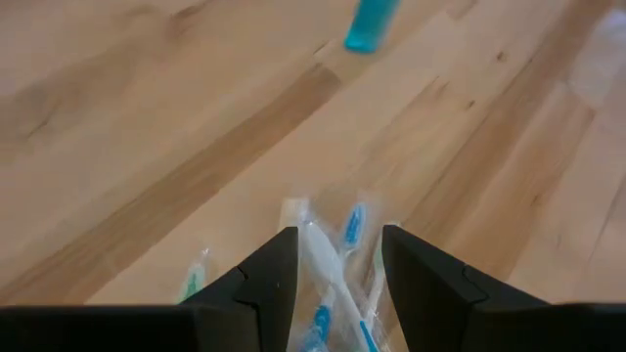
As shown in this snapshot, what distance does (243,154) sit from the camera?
20.5 centimetres

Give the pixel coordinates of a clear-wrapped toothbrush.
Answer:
(325, 275)

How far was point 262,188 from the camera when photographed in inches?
7.83

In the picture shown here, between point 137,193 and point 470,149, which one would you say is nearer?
point 137,193

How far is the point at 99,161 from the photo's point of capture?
0.605ft

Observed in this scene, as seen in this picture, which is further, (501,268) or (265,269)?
(501,268)

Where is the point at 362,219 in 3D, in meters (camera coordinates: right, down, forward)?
(0.031, 0.026, 0.205)

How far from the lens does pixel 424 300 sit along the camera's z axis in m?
0.076

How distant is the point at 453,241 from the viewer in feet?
0.699

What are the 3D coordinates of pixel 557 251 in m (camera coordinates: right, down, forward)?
(0.175, 0.053, 0.227)

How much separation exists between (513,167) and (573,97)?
0.406 feet

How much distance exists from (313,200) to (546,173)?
19.6 centimetres

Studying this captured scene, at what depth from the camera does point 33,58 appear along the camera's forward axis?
0.200 meters

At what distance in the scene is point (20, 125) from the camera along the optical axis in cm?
18.2

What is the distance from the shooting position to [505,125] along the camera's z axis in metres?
0.265

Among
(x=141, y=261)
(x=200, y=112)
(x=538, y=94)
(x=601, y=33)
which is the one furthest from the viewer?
(x=601, y=33)

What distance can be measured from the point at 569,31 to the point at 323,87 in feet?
0.989

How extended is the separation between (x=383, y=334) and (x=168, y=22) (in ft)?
0.850
